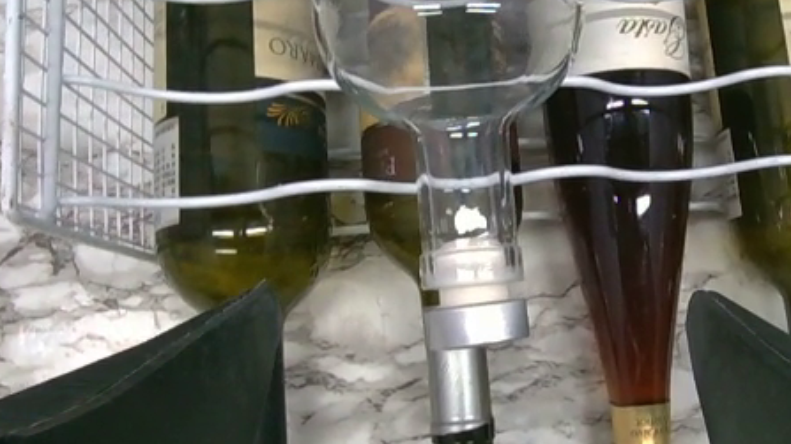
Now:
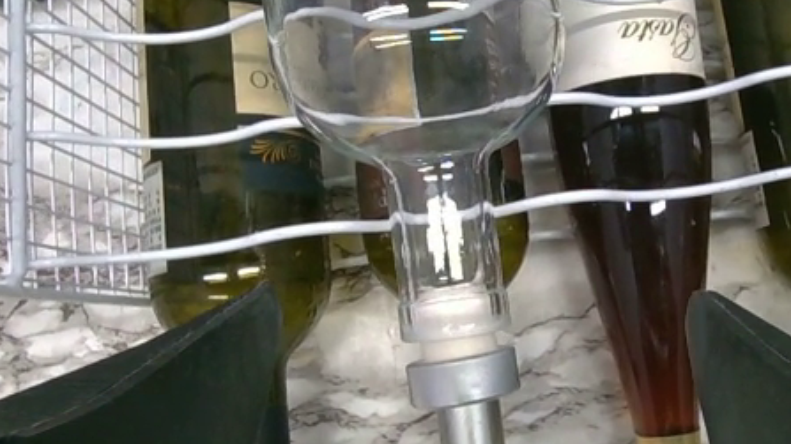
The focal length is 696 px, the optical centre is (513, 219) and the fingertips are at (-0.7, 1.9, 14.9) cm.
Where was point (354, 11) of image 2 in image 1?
out of view
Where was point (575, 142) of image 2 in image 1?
[571, 130]
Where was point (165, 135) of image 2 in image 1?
[187, 90]
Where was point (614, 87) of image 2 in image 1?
[612, 77]
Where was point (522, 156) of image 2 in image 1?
[519, 140]
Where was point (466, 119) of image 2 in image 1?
[492, 88]
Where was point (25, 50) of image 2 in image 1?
out of view
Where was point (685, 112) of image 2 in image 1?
[672, 108]
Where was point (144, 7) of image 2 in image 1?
out of view
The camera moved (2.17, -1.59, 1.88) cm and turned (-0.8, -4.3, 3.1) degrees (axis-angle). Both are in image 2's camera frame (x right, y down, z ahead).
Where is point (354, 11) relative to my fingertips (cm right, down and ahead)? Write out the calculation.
Same point in image 1: out of view, so can't triangulate
Depth ~ 18.4 cm
Right of the camera = (x - centre x) * depth / focal length = (354 - 513) * 18.4 / 696 = -4.2 cm
Down from the camera = (y - centre y) * depth / focal length = (11 - 219) * 18.4 / 696 = -5.5 cm
Offset = (right, down, depth) - fingertips = (-4.2, -5.5, 18.4) - (-0.7, 1.9, 14.9) = (-3.5, -7.4, 3.5) cm
If I closed now, would that point be between the fingertips? no
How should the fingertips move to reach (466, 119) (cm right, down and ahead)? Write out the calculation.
Same point in image 1: (492, 88)
Lens distortion: small
Corrected for the turn = (492, 88) rotated by (0.8, 4.3, -3.1) degrees = (537, 78)
Parallax in x = 537 - 466 = 71 px
Pixels from centre = 537 - 513 = 24 px
Depth = (focal length * move right - pixels from centre * move ahead) / parallax = (696 * 2.17 - 24 * 1.88) / 71 = (1510.32 - 45.12) / 71 = 1465.2 / 71 = 20.6 cm
Right of the camera = (x - centre x) * depth / focal length = (466 - 513) * 20.6 / 696 = -1.4 cm
Down from the camera = (y - centre y) * depth / focal length = (119 - 219) * 20.6 / 696 = -3.0 cm
Offset = (right, down, depth) - fingertips = (-1.4, -3.0, 20.6) - (-0.7, 1.9, 14.9) = (-0.7, -4.9, 5.7) cm
If I closed now, would that point be between the fingertips? no
